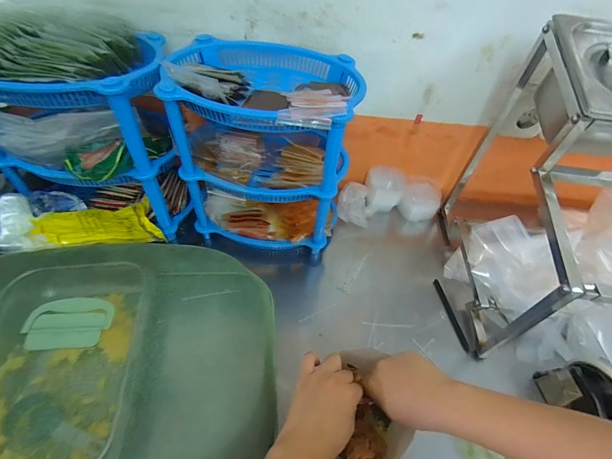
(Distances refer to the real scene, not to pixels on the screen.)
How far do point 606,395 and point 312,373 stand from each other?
16.44 inches

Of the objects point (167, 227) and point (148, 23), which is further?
point (167, 227)

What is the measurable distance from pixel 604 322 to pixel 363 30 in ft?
1.910

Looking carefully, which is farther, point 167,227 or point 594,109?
point 167,227

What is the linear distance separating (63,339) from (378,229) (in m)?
0.625

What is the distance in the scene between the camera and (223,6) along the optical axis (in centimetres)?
49.8

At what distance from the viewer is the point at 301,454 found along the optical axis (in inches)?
12.24

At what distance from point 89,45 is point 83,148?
0.483 feet

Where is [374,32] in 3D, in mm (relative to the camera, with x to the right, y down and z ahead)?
(111, -319, 519)

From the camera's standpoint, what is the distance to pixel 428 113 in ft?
2.048

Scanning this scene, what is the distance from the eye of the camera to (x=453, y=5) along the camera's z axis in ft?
1.566

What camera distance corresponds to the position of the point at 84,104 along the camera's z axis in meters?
0.472

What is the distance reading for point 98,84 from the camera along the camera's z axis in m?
0.400

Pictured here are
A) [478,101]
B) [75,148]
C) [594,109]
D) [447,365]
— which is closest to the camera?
[594,109]

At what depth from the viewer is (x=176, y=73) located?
0.408 meters

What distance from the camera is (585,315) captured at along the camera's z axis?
19.75 inches

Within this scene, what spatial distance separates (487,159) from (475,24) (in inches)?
14.85

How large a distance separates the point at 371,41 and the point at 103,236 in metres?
0.532

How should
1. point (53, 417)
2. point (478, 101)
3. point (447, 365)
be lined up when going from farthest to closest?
point (478, 101) → point (447, 365) → point (53, 417)

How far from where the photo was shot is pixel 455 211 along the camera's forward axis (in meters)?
0.923

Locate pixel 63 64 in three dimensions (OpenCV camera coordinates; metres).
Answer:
(-0.312, -0.212, 0.412)

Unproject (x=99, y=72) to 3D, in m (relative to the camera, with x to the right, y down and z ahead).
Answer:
(-0.280, -0.212, 0.433)
